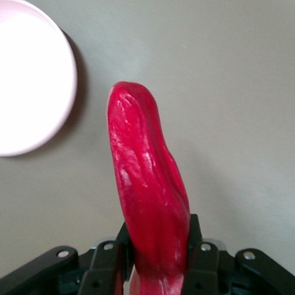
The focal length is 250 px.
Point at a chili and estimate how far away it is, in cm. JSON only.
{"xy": [147, 179], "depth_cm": 11.9}
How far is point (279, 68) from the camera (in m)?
0.33
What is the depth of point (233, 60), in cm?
32.7
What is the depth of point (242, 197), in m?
0.33
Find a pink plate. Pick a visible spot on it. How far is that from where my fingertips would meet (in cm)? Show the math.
Where the fingertips would meet: pixel (162, 237), depth ≈ 16.4 cm
Pink plate: pixel (15, 77), depth ≈ 32.8 cm
Ahead = object depth − fingertip depth = 32.8 − 16.4 = 16.4 cm
Right of the fingertips ≈ -20.5 cm
Down from the fingertips ≈ -15.1 cm
Straight-line distance = √(ahead² + right² + down²) = √(16.4² + (-20.5)² + (-15.1)²) = 30.3 cm
